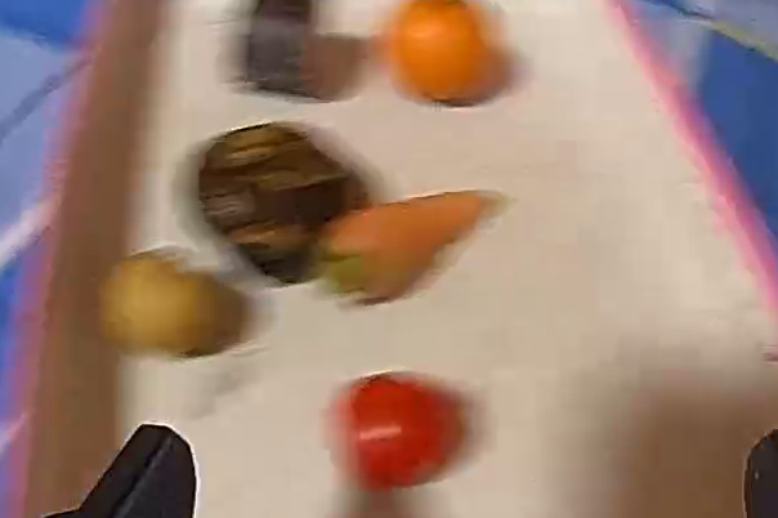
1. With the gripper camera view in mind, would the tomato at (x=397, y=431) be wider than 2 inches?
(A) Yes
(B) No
(B)
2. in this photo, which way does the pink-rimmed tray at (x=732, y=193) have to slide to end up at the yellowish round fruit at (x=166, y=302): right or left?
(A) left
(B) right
(A)
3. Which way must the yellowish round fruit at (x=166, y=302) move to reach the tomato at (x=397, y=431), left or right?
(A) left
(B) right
(B)
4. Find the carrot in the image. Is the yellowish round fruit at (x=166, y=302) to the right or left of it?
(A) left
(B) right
(A)
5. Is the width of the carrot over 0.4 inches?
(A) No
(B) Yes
(B)
